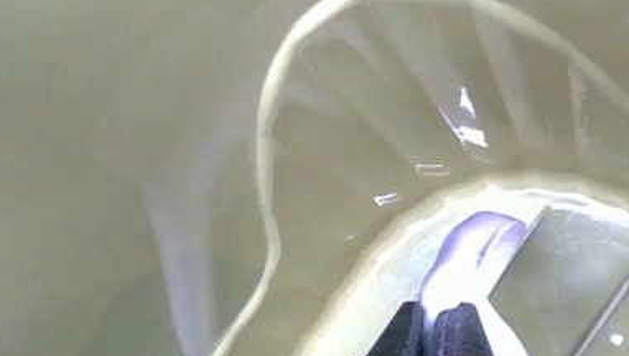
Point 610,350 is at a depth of 7.3 inches.
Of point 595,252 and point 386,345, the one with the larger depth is point 595,252.
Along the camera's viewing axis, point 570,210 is 7.8 inches out.
